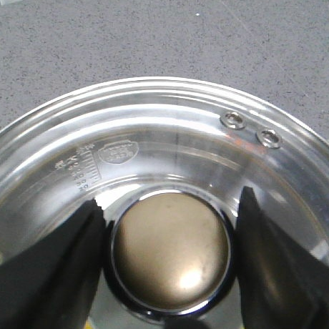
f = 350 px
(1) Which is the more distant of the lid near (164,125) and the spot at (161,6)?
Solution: spot at (161,6)
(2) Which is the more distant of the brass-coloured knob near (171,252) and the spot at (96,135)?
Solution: spot at (96,135)
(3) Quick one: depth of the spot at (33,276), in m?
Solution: 0.074
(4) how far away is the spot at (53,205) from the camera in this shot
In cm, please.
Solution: 15.6
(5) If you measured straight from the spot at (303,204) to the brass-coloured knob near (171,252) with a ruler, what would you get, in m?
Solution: 0.073
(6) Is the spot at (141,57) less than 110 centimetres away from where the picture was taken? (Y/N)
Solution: Y
